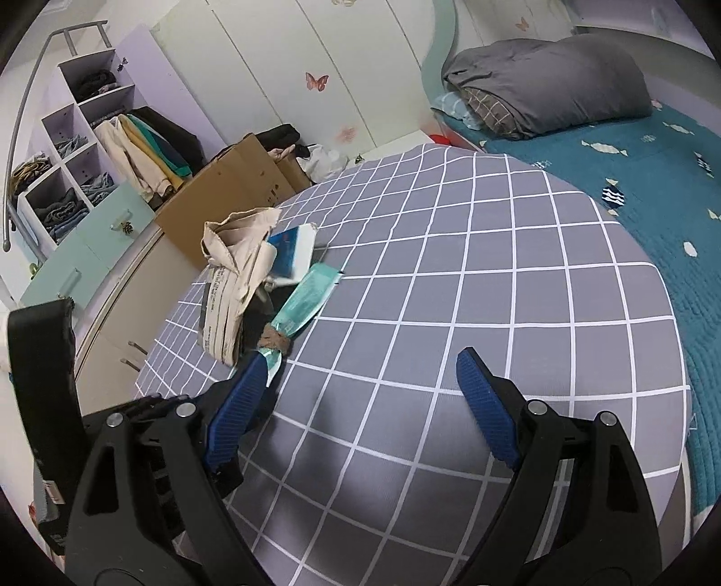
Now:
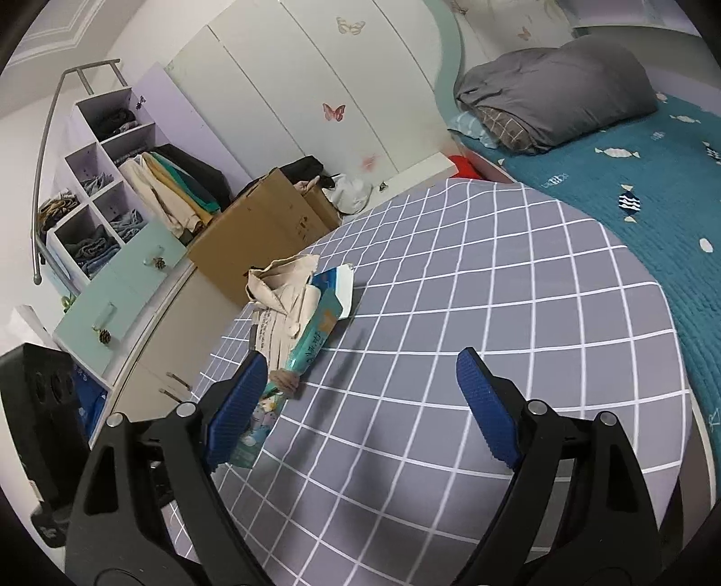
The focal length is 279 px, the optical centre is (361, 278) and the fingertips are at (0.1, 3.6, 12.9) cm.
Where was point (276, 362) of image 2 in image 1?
[223, 328]
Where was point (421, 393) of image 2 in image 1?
[379, 367]
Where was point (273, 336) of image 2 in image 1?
[223, 298]
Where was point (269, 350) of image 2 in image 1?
[218, 312]
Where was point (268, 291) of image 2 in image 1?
[222, 246]
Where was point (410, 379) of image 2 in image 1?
[367, 350]
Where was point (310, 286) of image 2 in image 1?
[266, 243]
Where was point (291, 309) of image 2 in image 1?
[243, 268]
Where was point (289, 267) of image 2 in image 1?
[249, 221]
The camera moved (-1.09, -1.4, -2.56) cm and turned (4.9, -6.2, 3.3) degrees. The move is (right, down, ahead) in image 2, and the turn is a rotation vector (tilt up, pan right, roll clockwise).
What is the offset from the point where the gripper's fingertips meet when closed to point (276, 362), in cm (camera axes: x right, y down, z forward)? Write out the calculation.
Same point in image 1: (223, 328)
Lens distortion: too large to triangulate
Estimated depth ≈ 24.2 cm
Right of the camera ≈ -7.9 cm
Down from the camera ≈ 7.9 cm
From the fingertips = (right, down, depth) − fingertips = (-7.9, 7.9, 24.2) − (0.1, 3.6, 12.9) = (-8.0, 4.3, 11.3) cm
Is that point where the fingertips would close? no
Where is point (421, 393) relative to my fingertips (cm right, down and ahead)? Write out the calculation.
Same point in image 1: (379, 367)
Lens distortion: small
Without the rotation = (379, 367) rotated by (-4.9, 6.2, -3.3) degrees = (417, 393)
Parallax in x = 417 − 421 = -4 px, too small to triangulate
Estimated depth ≈ 17.0 cm
Right of the camera ≈ 3.9 cm
Down from the camera ≈ 7.6 cm
From the fingertips = (right, down, depth) − fingertips = (3.9, 7.6, 17.0) − (0.1, 3.6, 12.9) = (3.8, 4.0, 4.1) cm
Is that point where the fingertips would close? no
